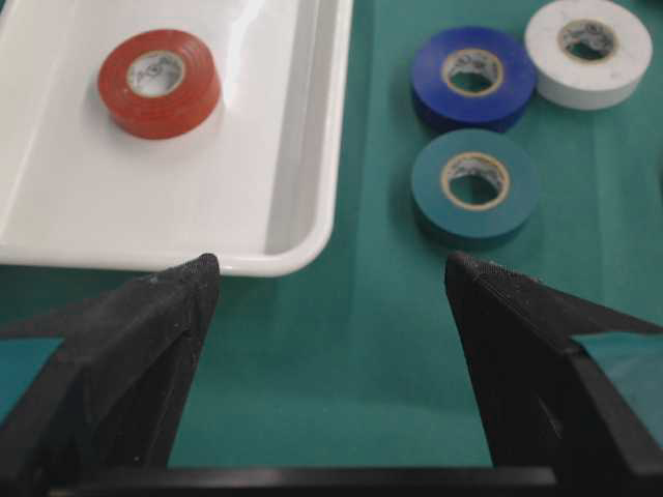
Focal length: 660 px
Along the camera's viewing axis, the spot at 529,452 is 12.2 centimetres out.
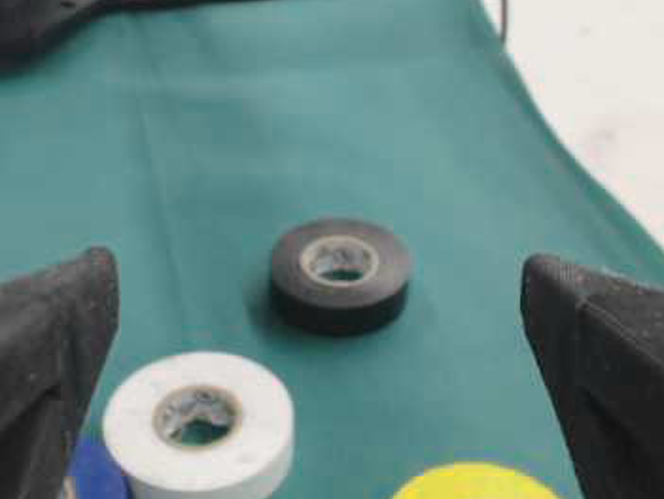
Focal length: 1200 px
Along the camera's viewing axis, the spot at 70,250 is 60.5 centimetres out.
